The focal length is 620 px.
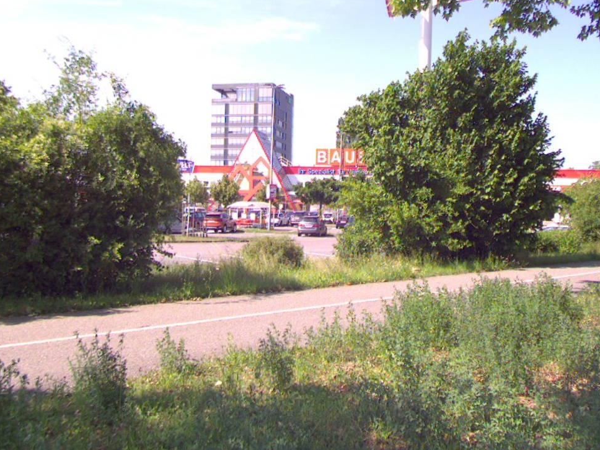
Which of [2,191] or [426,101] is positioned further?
[426,101]

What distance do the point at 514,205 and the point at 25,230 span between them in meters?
13.2

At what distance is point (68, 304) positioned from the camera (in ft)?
29.3

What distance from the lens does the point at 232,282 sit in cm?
1098

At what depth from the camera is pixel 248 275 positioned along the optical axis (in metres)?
12.5

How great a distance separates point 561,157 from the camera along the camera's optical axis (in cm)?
1898

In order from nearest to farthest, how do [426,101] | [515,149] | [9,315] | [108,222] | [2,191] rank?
[9,315] < [2,191] < [108,222] < [515,149] < [426,101]

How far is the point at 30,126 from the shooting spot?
882 cm

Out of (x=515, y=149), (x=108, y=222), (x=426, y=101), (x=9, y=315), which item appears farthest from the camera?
(x=426, y=101)

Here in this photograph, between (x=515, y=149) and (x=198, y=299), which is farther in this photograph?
(x=515, y=149)

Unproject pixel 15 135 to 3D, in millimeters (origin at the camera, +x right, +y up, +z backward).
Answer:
(-4481, 1359, -9570)

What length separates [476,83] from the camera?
764 inches

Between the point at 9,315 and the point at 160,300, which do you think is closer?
the point at 9,315

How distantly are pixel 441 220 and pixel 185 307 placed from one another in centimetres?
876

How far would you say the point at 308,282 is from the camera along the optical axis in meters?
12.1

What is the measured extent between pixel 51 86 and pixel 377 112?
12011mm

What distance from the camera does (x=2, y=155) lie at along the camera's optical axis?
9314 mm

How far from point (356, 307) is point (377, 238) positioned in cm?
670

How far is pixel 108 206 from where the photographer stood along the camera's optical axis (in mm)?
10053

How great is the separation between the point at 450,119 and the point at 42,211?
1256cm

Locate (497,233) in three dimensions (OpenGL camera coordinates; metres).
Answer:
(5.68, -0.23, -17.83)

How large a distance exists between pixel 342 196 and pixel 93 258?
8.59 m

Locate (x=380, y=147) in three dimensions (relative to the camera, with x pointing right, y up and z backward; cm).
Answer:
(218, 201, -1661)
